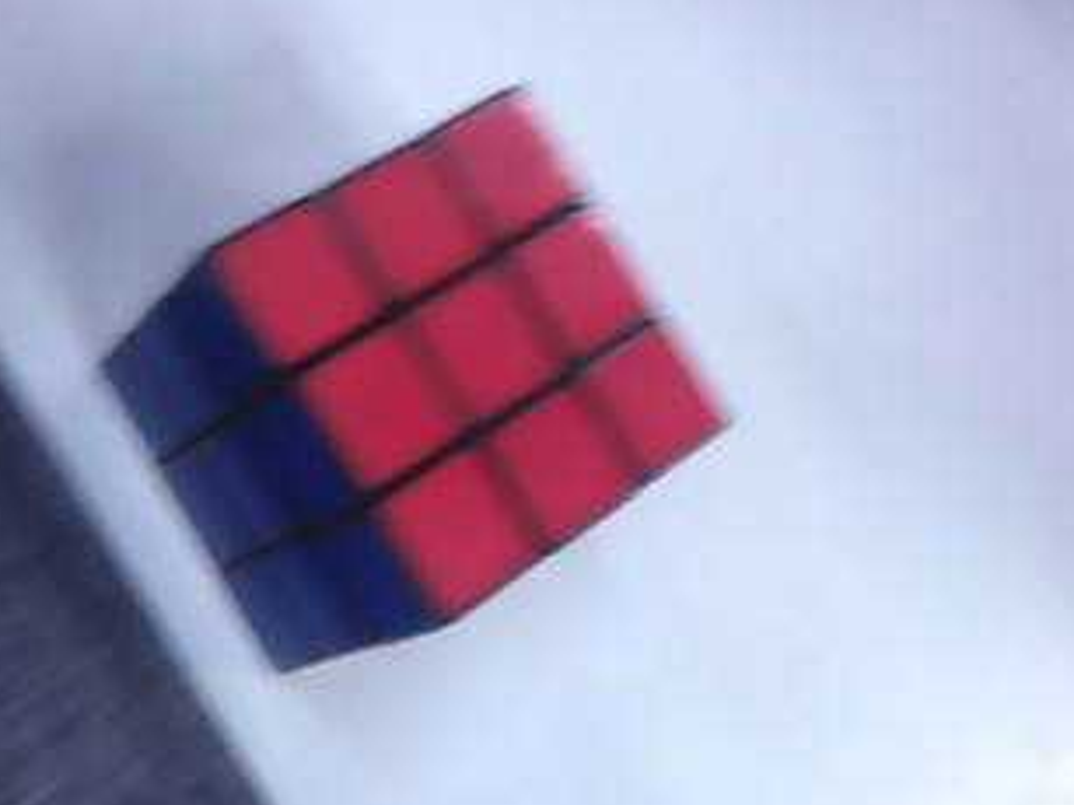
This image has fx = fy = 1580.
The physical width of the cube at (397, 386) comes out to 7cm.
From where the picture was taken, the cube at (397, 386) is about 20cm away.
